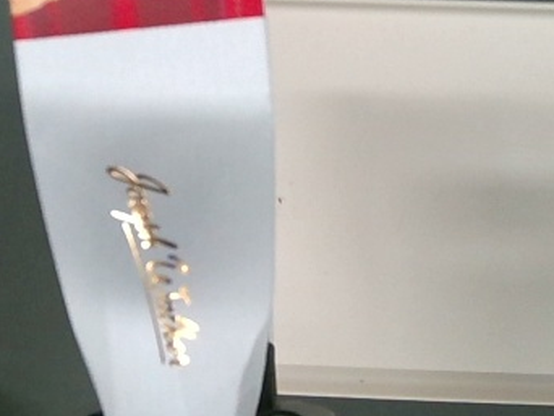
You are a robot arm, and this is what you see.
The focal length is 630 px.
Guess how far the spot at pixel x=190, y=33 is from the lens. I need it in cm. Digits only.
9.3
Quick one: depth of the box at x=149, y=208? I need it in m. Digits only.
0.097
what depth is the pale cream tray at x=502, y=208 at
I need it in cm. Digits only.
42.1
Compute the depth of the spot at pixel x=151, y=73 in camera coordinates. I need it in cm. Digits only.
9.4
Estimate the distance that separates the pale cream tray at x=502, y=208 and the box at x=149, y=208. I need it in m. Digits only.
0.365
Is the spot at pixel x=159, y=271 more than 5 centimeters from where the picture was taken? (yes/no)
yes
